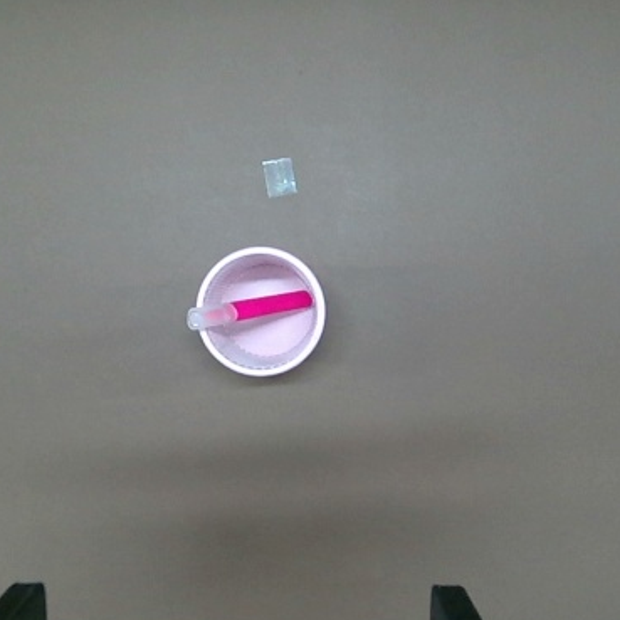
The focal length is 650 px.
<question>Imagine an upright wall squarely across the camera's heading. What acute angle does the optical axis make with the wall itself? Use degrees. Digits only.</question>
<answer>2</answer>
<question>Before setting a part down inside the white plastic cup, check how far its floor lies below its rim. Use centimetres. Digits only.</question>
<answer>8.5</answer>
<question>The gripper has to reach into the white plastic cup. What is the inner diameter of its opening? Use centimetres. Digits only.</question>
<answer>8.3</answer>
